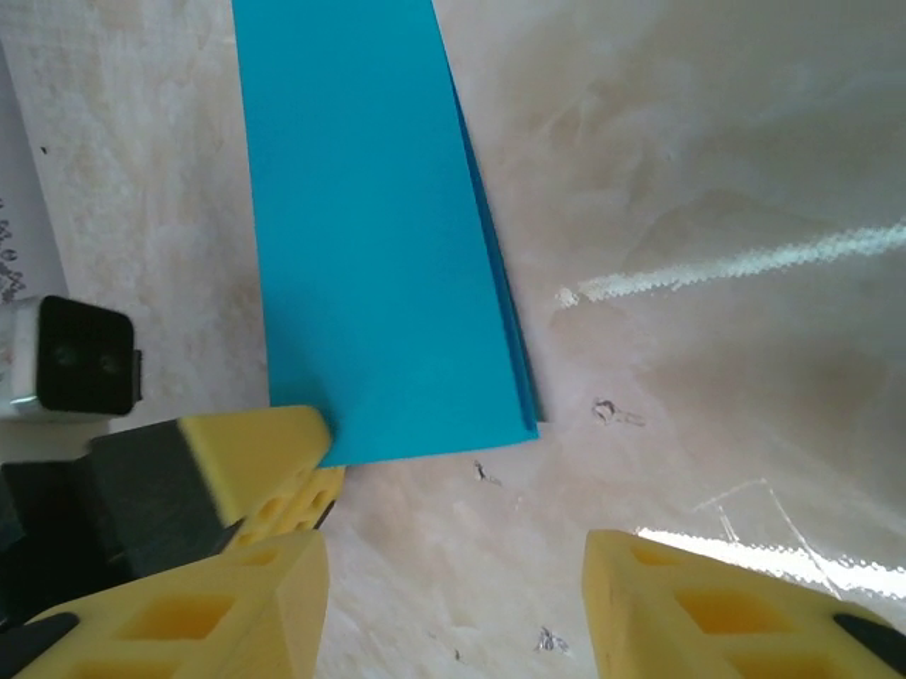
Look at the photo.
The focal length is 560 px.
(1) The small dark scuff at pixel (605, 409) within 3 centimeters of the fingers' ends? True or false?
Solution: False.
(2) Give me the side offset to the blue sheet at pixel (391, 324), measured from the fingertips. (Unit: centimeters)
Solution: Left: 2.0 centimeters.
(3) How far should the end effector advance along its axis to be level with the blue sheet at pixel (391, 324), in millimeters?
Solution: About 94 millimeters.
